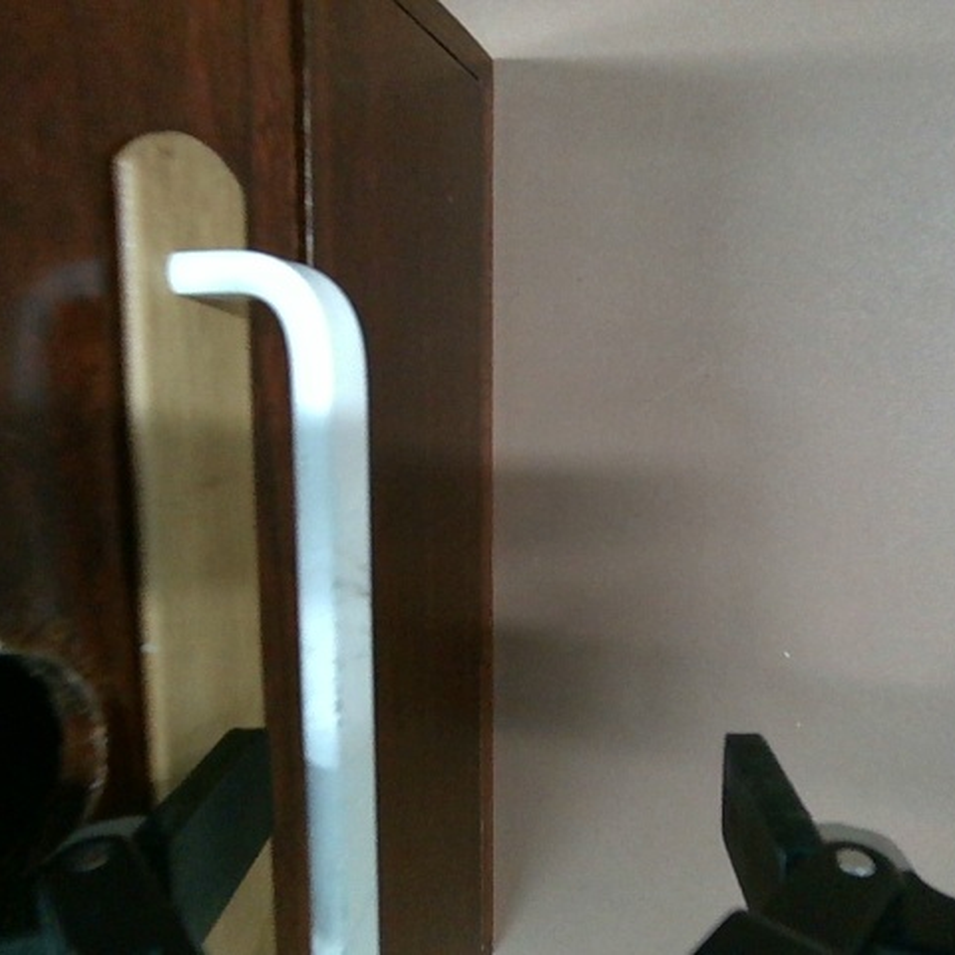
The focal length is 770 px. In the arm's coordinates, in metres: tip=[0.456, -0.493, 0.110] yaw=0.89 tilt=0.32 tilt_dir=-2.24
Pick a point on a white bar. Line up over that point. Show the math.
White bar: at (331, 597)
Going straight down, the gripper lands at: (623, 627)
Offset right in the picture ≈ -0.014 m
Offset up in the picture ≈ 0.048 m
Picture right, in the arm's axes = (cos(yaw), sin(yaw)) = (cos(0.89), sin(0.89)) = (0.629, 0.777)
Picture up, in the arm's axes = (-sin(yaw), cos(yaw)) = (-0.777, 0.629)
Move = offset right × picture right + offset up × picture up = -0.014 × (0.629, 0.777) + 0.048 × (-0.777, 0.629) = (-0.046, 0.019) m
Target = tip + move = (0.456, -0.493) + (-0.046, 0.019) = (0.410, -0.474) m
Distance to move = √((-0.046)² + 0.019²) = 0.050 m
Lined up before moving (within 0.02 m)? 0.050 ≥ 0.02, so no
